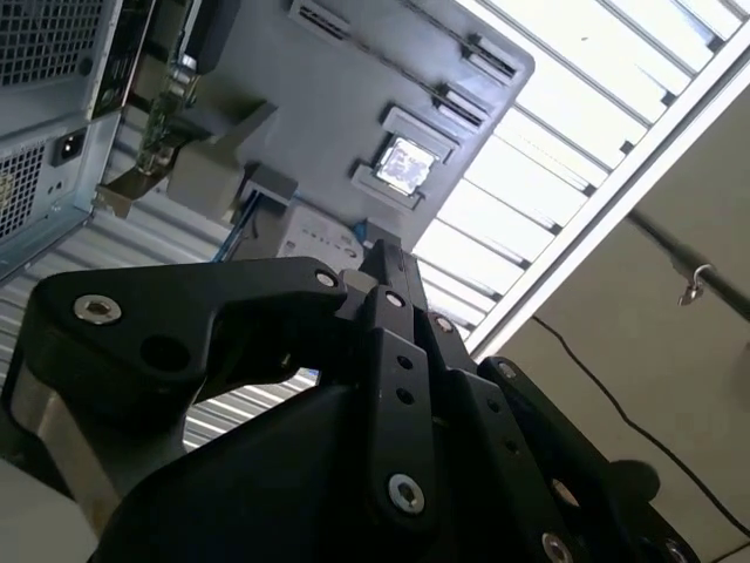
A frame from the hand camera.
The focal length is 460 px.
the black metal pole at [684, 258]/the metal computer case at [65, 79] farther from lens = black metal pole
